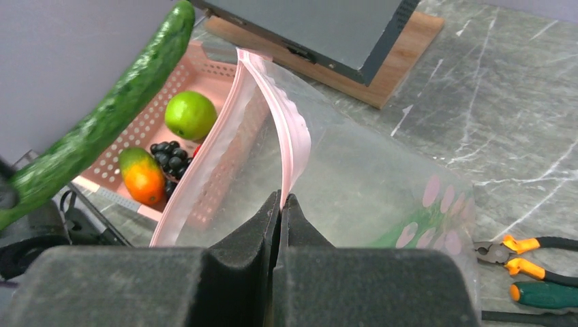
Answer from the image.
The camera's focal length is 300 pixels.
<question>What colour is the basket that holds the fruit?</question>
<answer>The basket is pink.</answer>
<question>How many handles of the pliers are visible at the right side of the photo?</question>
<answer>Two handles of the pliers are visible.</answer>
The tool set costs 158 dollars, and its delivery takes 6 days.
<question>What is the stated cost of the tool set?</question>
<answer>The stated cost of the tool set is 158 dollars.</answer>
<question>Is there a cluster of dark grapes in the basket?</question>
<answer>Yes, there is a cluster of dark grapes in the basket.</answer>
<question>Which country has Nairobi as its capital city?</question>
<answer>Nairobi is the capital city of Kenya.</answer>
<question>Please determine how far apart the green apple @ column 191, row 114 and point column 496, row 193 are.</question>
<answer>I get 444 millimeters.</answer>
